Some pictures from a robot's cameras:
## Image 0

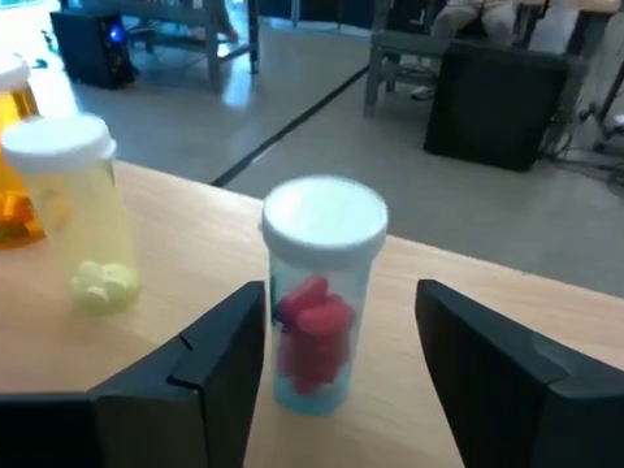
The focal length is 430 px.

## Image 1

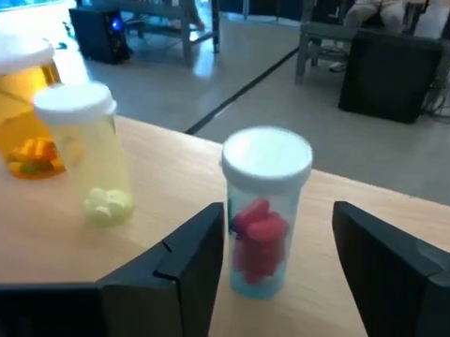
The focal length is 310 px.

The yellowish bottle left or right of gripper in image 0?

left

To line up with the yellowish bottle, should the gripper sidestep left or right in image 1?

left

